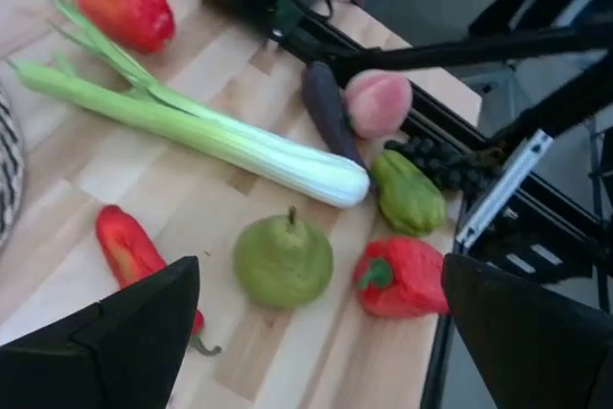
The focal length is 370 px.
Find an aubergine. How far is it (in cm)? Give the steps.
Pixel: (325, 108)
Opposite edges: (313, 123), (347, 113)
Apparent size = √((347 - 313)² + (123 - 113)²) = 35 px
Actual size ≈ 3.9 cm
Distance from the camera = focal length · actual size / apparent size = 370 · 3.9 / 35 = 41.2 cm
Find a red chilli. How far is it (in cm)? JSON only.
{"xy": [125, 250], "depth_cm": 26.3}
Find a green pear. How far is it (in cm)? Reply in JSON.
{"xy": [284, 260], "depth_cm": 25.6}
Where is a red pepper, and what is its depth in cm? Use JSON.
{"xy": [403, 278], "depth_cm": 30.5}
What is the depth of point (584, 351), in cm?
6.1
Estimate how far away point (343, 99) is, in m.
0.42
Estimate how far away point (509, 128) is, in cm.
43.5
